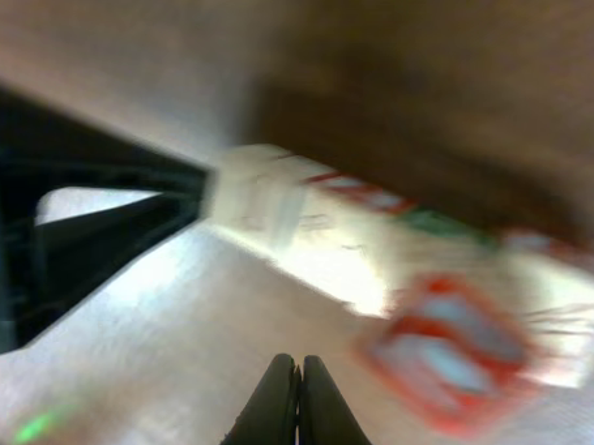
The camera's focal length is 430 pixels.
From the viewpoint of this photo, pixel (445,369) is 109 millimeters away.
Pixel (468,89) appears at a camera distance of 134 millimeters.
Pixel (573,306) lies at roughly 108 millimeters from the camera.
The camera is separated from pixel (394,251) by 123 millimeters.
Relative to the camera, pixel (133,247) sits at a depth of 139 millimeters.
